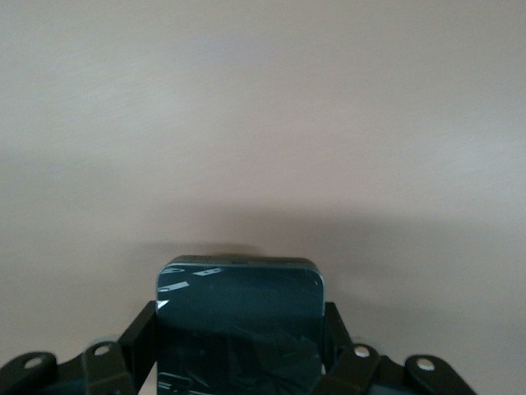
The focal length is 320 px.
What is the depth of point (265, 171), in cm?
17.8
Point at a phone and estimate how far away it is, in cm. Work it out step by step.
Pixel: (240, 318)
Edges: (158, 325), (322, 325)
Size in pixels = 322 - 158 = 164 px
Physical size ≈ 7.2 cm
Depth = focal length * physical size / size in pixels = 320 * 7.2 / 164 = 14.0 cm
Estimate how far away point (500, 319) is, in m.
0.19
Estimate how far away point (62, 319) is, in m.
0.18
